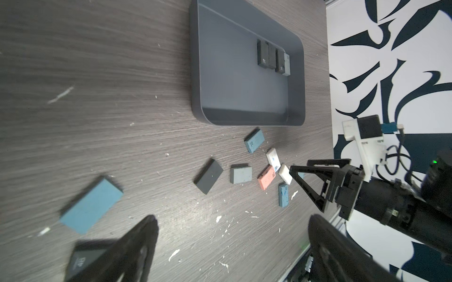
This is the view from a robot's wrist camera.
Q1. Toward the blue eraser at 87,212: must the white eraser at 272,157 shift left or right in the frame?
A1. left

Q2. Which way, closer to the camera or farther from it, must the blue eraser at 87,212 be carried to arrive at the white eraser at 272,157?
A2. farther

Q3. In this photo, which way must the blue eraser at 87,212 travel vertically to reach the white eraser at 272,157: up or down?
A3. up

